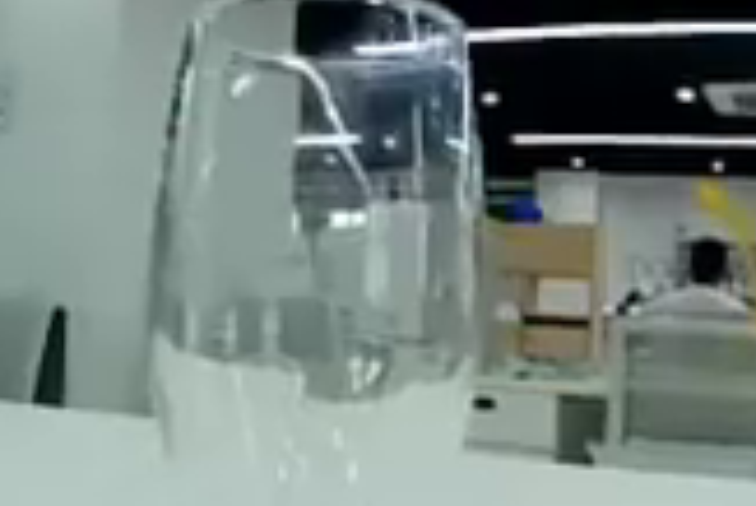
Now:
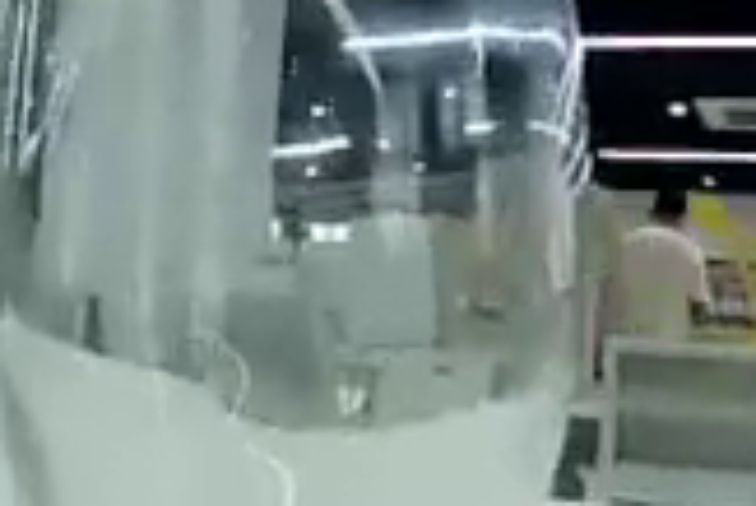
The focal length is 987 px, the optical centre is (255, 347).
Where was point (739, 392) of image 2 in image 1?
[742, 369]
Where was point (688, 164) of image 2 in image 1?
[697, 149]
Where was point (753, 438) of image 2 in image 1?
out of view
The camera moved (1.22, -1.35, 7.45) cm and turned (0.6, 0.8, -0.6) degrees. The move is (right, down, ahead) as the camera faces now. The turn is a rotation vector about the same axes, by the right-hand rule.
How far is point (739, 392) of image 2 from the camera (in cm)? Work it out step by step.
Match in image 1: (742, 369)
Lens distortion: too large to triangulate
Estimated depth ≈ 205.0 cm
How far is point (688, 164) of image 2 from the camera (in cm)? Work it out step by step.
Match in image 1: (697, 149)
Lens distortion: too large to triangulate
Estimated depth ≈ 566.8 cm
